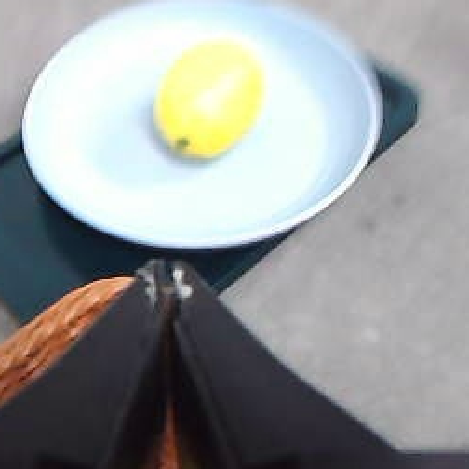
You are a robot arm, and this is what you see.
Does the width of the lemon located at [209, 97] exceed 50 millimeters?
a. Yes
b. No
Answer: a. Yes
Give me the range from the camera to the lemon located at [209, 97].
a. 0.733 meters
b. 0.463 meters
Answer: b. 0.463 meters
